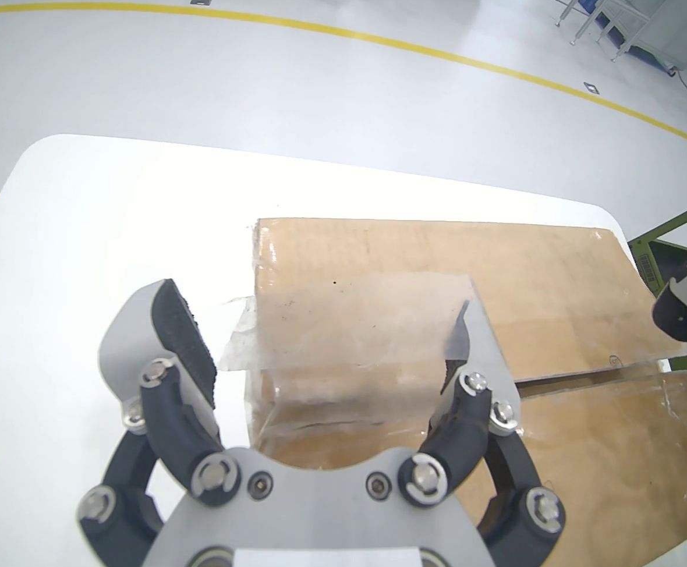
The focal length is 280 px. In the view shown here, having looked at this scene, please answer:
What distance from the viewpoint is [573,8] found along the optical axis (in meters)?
2.665

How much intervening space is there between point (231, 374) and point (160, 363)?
9.26 inches

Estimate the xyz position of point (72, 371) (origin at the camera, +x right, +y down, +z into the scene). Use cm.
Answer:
(-28.0, 9.1, 25.3)

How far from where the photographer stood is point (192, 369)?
0.299ft

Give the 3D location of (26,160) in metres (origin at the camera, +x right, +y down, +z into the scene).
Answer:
(-0.438, -0.172, 0.325)

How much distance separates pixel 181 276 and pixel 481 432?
0.336 metres

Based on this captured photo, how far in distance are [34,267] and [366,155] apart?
1282 mm

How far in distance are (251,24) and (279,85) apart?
565mm

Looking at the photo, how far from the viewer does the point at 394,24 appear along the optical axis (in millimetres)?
1849

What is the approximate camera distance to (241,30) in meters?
1.480

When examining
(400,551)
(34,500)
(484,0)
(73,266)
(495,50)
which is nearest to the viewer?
(400,551)

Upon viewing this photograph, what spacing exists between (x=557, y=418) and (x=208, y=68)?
181.5cm

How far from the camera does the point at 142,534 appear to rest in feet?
0.187

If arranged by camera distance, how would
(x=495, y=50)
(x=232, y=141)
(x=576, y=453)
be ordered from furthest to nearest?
(x=495, y=50) → (x=232, y=141) → (x=576, y=453)

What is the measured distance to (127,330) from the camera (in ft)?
0.255

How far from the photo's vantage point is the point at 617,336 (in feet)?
0.667

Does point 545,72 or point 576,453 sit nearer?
point 576,453

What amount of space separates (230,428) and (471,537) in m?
0.276

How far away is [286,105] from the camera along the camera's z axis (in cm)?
133.0

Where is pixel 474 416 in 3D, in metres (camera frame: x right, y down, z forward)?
(0.036, 0.037, 0.078)

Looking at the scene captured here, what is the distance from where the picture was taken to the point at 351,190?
0.416m

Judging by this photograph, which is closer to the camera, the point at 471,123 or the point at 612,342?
the point at 612,342

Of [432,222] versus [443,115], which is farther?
[443,115]
